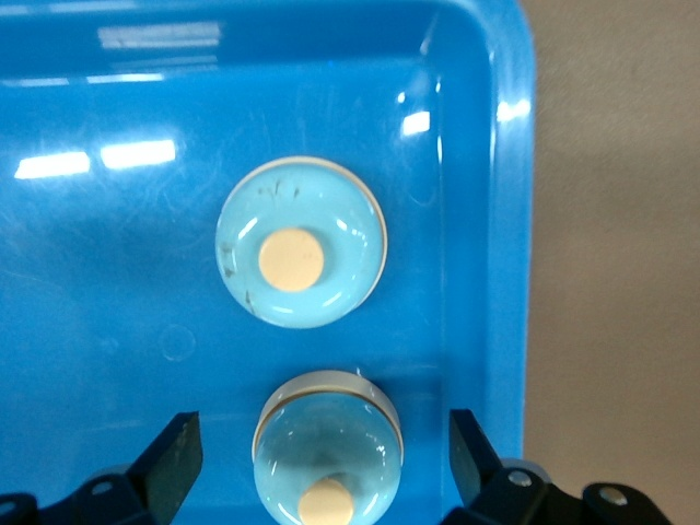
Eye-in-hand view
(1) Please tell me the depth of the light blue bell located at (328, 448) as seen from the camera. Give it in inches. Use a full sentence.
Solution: Measured from the camera, the light blue bell located at (328, 448) is 5.9 inches away.
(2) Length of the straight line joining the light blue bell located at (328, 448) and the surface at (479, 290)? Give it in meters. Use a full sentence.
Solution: The surface at (479, 290) lies at a distance from the light blue bell located at (328, 448) of about 0.078 meters.
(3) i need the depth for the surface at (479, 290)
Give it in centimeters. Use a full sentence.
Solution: The distance between the lens and the surface at (479, 290) is 14.8 centimeters.
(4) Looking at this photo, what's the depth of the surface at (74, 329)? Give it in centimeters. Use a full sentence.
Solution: The distance between the lens and the surface at (74, 329) is 17.9 centimeters.
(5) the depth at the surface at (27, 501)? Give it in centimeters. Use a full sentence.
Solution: The distance from the camera to the surface at (27, 501) is 9.8 centimeters.
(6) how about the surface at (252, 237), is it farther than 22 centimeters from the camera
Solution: Nope.
